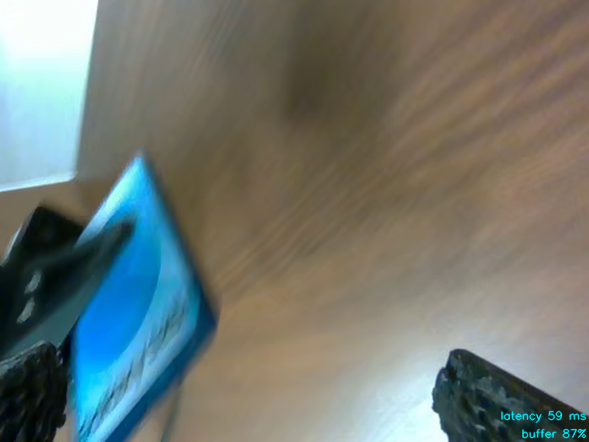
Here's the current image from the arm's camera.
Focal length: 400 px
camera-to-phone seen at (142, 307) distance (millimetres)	149
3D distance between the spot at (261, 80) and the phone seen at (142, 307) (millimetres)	194
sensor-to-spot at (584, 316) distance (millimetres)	164
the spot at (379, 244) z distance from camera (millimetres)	232
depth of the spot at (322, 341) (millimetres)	290
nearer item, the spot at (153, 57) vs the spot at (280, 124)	spot at (280, 124)
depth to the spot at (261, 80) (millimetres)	284
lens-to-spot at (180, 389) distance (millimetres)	563
